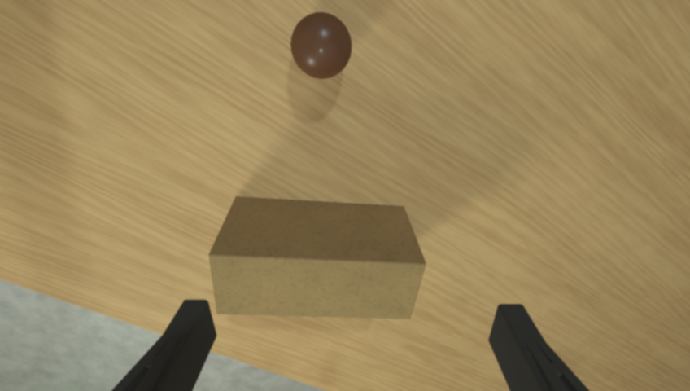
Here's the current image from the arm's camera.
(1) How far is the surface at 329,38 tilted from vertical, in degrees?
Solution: 66 degrees
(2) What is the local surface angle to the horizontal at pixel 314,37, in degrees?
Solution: 23 degrees
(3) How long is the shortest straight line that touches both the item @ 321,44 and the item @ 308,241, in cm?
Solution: 12 centimeters
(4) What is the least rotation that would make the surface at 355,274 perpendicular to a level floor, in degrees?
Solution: 90 degrees
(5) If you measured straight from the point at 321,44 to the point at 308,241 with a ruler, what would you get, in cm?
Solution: 14 centimeters
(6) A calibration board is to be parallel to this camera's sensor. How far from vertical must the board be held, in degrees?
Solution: 60 degrees
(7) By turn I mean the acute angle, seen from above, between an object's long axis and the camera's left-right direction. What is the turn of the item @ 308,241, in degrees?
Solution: 6 degrees
